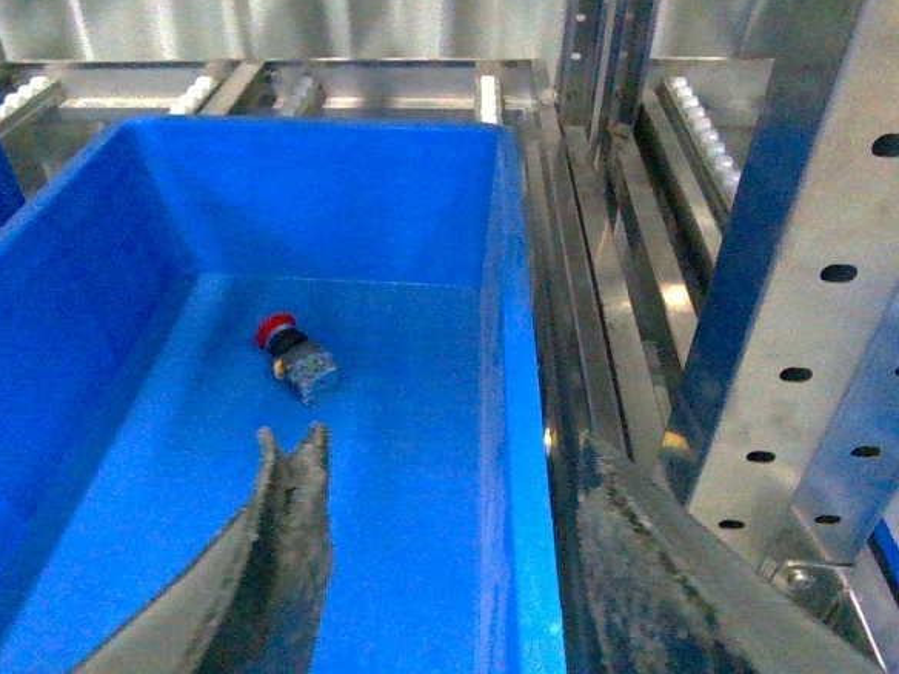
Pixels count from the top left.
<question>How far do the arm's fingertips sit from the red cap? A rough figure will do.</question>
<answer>44 cm</answer>
